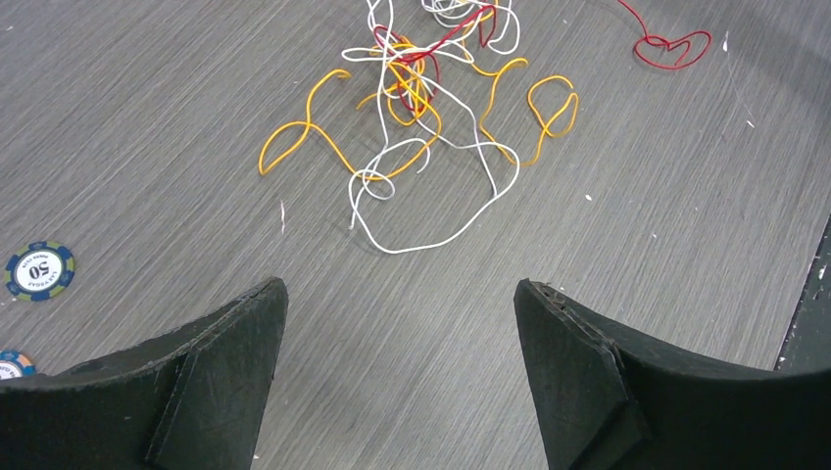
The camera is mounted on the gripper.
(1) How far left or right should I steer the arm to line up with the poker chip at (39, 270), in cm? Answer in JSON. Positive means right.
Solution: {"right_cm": -24.5}
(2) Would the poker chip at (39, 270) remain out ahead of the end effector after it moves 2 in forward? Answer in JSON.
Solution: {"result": true}
